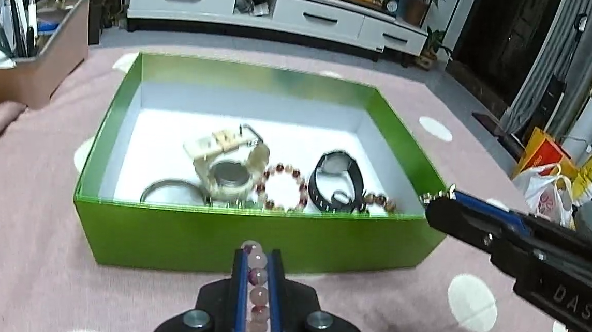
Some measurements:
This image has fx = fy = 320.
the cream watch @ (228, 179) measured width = 6.1 cm.
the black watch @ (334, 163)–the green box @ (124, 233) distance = 21.4 cm.
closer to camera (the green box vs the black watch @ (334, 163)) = The green box.
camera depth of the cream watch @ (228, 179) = 26.8 cm.
